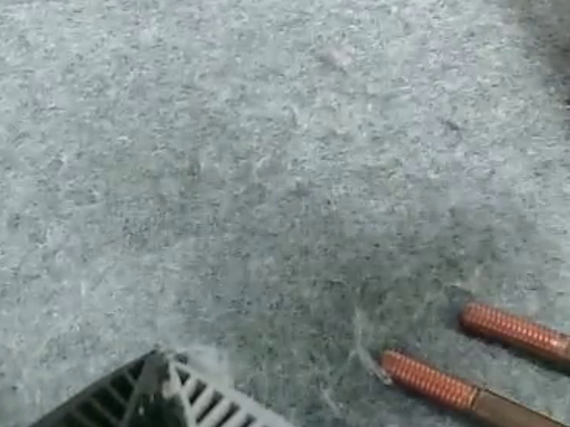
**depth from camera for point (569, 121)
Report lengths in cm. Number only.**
27.6

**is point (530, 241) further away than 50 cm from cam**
no

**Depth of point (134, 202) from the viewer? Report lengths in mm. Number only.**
254

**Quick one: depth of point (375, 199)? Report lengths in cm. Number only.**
25.3

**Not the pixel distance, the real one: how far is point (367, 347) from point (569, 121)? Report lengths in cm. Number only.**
12.5

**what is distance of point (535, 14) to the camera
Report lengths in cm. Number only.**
31.9

